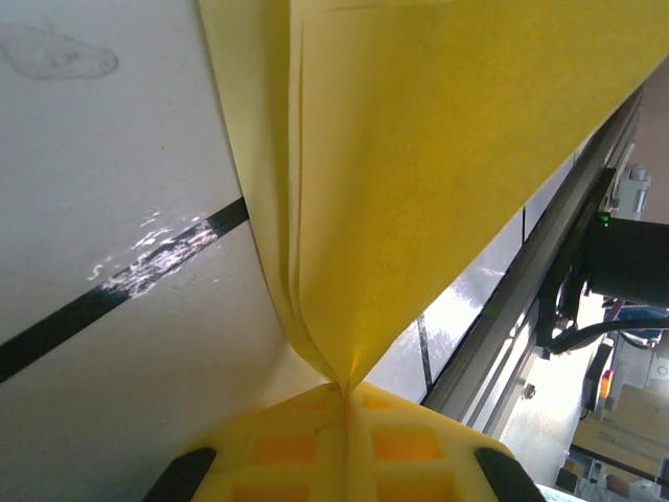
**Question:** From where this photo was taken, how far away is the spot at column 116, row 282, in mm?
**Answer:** 54mm

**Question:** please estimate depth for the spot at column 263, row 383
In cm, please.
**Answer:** 8.1cm

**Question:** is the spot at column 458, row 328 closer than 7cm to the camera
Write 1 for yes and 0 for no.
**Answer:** 0

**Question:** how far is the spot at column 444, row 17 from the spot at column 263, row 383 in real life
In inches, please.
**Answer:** 2.9in

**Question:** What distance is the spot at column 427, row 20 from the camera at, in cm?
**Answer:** 6.8cm

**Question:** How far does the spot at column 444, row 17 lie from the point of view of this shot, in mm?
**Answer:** 68mm

